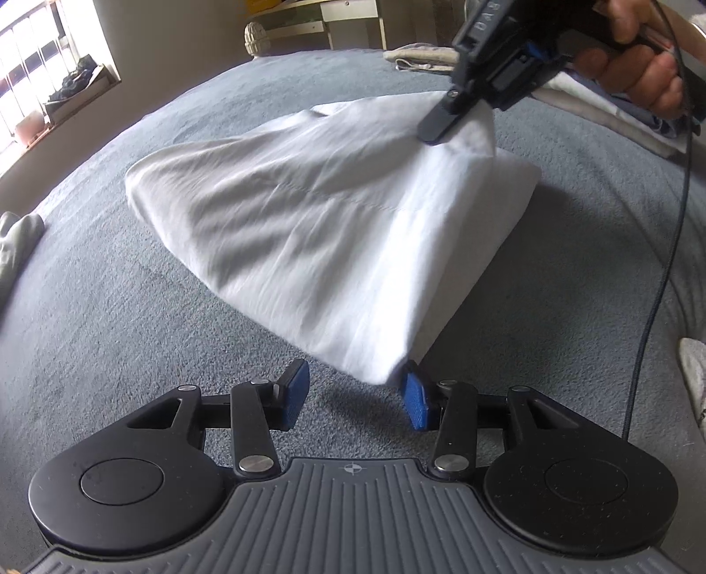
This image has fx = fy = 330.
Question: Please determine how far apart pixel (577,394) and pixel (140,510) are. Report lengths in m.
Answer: 0.187 metres.

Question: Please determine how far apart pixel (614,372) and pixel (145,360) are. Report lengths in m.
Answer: 0.293 metres.

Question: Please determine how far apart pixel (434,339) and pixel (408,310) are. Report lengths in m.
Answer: 0.034 metres.

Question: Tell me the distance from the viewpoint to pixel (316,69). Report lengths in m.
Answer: 0.605 metres.

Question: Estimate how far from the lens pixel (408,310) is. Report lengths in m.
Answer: 0.142 metres.

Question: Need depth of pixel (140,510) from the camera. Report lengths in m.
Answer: 0.041 metres.

